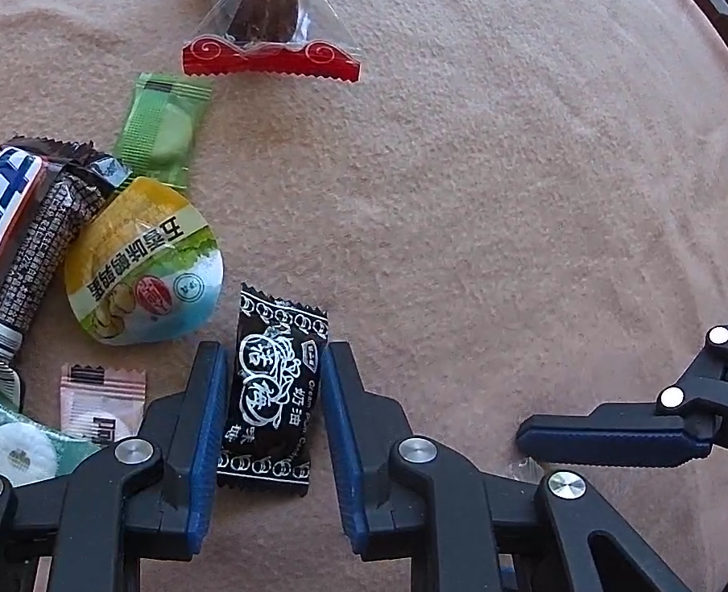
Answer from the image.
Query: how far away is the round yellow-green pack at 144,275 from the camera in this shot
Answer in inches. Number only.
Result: 4.2
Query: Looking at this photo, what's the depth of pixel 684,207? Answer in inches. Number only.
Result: 8.4
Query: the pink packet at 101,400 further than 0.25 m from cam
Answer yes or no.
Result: No
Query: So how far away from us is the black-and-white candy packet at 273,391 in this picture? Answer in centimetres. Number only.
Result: 11.6
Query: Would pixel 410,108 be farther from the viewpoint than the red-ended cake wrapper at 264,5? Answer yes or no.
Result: Yes
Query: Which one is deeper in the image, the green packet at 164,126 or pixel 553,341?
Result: pixel 553,341
